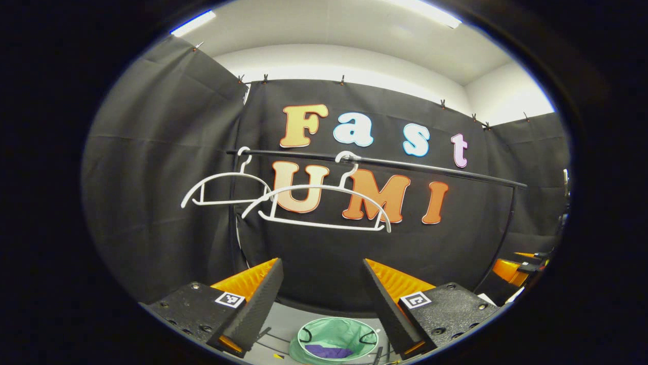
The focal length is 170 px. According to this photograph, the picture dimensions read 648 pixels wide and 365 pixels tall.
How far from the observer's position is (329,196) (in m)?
0.904

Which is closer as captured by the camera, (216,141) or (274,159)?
(216,141)

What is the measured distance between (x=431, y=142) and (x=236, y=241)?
1414 mm

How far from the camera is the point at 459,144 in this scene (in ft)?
2.612

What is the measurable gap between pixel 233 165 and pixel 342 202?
692mm

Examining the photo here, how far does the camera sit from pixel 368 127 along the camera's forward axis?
0.866m

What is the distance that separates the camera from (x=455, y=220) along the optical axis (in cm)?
82.2

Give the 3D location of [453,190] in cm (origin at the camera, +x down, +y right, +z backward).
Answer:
(5.5, 84.6, -82.2)

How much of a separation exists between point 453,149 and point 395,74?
794mm

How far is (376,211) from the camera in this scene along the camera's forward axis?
0.872 metres

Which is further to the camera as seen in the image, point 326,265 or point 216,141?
point 326,265

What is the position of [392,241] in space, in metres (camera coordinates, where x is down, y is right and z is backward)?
(0.417, 0.427, -0.894)

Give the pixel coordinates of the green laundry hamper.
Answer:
[337,337]

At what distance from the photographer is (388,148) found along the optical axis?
0.860 metres

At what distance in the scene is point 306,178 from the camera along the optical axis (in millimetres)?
899

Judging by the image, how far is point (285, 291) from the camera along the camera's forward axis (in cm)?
93.1

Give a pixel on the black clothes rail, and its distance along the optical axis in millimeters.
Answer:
(387, 163), 347 millimeters

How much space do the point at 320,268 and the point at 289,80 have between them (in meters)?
1.451

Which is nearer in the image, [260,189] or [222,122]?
[222,122]
